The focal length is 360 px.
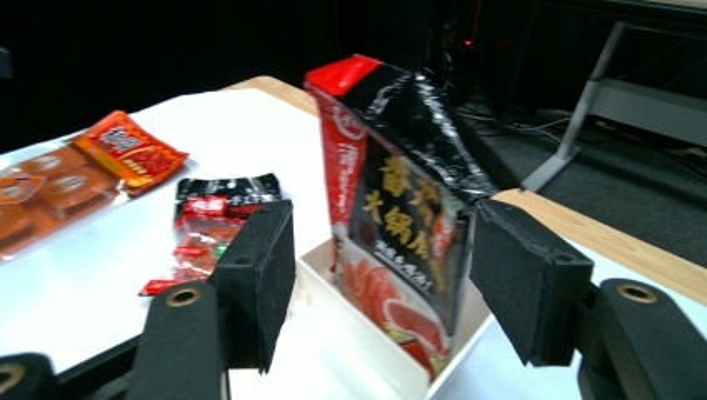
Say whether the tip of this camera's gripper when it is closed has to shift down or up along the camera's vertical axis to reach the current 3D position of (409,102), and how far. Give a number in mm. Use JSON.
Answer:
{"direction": "up", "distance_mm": 48}

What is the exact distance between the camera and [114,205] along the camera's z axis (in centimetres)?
41.3

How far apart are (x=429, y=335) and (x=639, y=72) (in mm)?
1851

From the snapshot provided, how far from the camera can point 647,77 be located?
1508 mm

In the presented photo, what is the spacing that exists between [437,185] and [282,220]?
64mm

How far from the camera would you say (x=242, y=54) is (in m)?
1.434

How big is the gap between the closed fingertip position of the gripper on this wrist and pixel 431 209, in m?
0.065

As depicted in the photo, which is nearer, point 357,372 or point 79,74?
point 357,372

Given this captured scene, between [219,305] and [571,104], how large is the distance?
217.0cm

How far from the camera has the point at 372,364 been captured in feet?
0.862

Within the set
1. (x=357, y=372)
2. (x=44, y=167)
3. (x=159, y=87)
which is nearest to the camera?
(x=357, y=372)

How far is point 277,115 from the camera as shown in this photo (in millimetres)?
578

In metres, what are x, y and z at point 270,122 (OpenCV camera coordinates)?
(-0.127, -0.120, 0.563)

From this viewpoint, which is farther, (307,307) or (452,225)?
(307,307)

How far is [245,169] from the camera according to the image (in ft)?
1.536

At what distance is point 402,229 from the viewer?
0.199 metres

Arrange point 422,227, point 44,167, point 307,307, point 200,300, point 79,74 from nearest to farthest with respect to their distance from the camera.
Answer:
point 200,300, point 422,227, point 307,307, point 44,167, point 79,74

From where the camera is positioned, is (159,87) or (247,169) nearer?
(247,169)

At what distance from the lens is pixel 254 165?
18.59 inches

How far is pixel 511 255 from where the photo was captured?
81 millimetres

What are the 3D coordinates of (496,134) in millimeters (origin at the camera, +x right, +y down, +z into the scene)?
(724, -333, 1831)

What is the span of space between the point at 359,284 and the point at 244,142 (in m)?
0.343

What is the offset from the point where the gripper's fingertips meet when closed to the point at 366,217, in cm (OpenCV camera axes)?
(-0.1, 0.4, 11.0)

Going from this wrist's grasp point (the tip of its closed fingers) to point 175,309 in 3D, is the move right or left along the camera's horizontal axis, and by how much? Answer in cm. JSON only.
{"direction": "left", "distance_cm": 3.9}

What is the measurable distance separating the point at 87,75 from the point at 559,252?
1369mm

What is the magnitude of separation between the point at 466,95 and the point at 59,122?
185.9 cm

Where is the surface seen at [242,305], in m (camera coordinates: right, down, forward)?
(-0.021, 0.020, 0.070)
